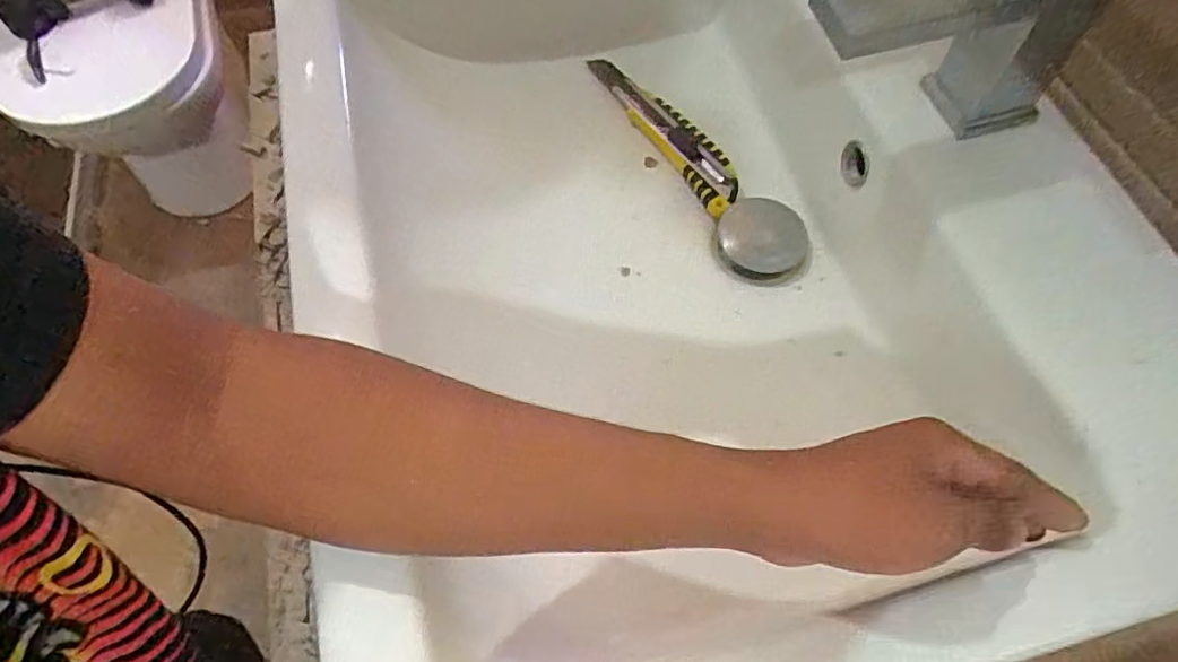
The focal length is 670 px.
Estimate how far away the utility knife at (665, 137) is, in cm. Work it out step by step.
Edge pixels: (595, 59), (725, 212)
Physical size across the view ≈ 15.8 cm
Apparent size = √((725 - 595)² + (212 - 59)²) = 201 px
Depth = focal length · physical size / apparent size = 670 · 15.8 / 201 = 52.7 cm
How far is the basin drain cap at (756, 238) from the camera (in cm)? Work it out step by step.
Edge pixels: (714, 238), (809, 238)
Physical size across the view ≈ 7.0 cm
Apparent size = 809 - 714 = 95 px
Depth = focal length · physical size / apparent size = 670 · 7.0 / 95 = 49.4 cm
